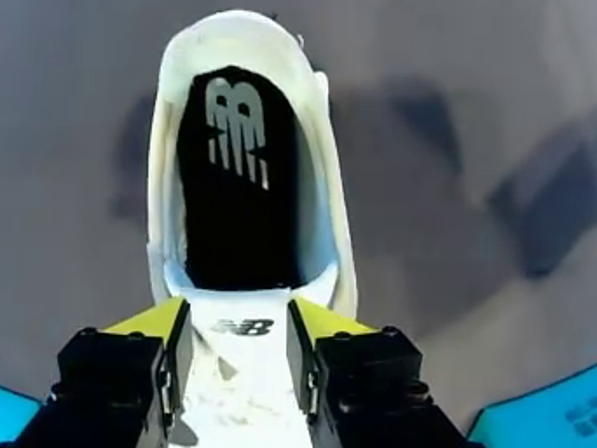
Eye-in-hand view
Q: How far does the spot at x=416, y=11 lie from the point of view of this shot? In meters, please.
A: About 0.20 meters
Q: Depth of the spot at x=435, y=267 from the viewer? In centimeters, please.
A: About 25 centimeters
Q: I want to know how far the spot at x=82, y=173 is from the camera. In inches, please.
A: About 8 inches
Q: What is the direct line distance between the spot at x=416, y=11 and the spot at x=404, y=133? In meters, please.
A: About 0.08 meters
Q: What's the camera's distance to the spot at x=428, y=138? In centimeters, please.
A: About 23 centimeters
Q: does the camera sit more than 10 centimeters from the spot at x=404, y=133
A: Yes
